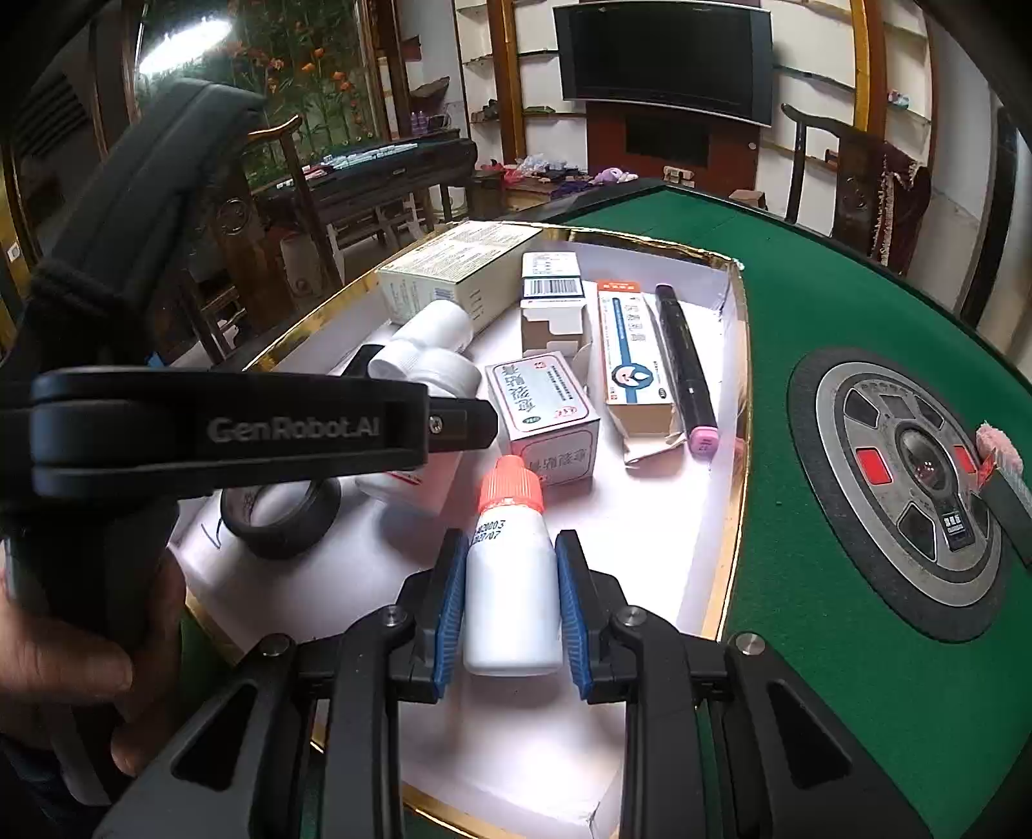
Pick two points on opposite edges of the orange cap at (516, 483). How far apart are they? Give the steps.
True size ~ 1.9 cm
Endpoints: (481, 484), (539, 483)
Size in the image = sqrt((539 - 481)**2 + (484 - 483)**2) = 58 px
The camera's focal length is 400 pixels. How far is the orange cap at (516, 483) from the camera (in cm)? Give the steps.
Depth = focal length * true size / size in the image = 400 * 1.9 / 58 = 13.1 cm
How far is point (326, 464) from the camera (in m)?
0.061
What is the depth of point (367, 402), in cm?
6.7
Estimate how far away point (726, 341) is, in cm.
20.1
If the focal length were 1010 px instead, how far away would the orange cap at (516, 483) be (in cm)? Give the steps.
Depth = focal length * true size / size in the image = 1010 * 1.9 / 58 = 33.1 cm
